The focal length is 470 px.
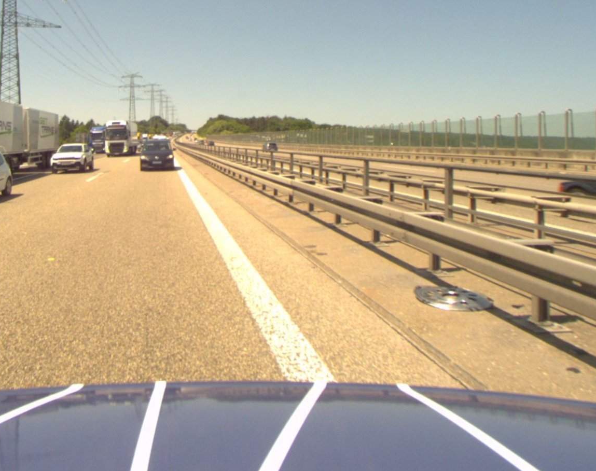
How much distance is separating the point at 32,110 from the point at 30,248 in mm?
20155

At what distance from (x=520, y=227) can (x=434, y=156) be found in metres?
38.4

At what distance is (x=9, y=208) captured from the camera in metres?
10.8

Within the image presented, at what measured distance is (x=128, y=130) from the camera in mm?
46301

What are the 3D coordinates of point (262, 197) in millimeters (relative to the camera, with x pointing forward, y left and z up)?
(12405, 985, 944)

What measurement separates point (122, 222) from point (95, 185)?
28.0 feet

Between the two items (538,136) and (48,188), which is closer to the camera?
(48,188)

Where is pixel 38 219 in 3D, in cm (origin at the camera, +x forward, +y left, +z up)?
(916, 549, 20)

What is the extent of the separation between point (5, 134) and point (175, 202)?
41.1 feet

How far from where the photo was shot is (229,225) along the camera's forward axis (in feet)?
29.4

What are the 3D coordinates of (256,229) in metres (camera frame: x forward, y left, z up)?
(8.67, 0.80, 0.10)

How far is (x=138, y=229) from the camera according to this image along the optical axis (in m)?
8.49

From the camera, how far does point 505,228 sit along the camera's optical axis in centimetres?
931

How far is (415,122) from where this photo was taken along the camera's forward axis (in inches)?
1972

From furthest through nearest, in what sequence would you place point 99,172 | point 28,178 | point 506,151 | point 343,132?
point 343,132, point 506,151, point 99,172, point 28,178

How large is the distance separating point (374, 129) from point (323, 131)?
58.7 ft

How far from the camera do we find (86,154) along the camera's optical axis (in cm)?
2269

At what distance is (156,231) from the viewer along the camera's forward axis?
26.8 ft

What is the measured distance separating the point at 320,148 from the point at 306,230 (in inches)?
2571

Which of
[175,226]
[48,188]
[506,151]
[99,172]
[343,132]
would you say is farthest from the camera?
[343,132]

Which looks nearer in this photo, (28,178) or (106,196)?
(106,196)

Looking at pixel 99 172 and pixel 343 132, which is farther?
pixel 343 132

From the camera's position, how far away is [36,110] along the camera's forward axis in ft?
76.2
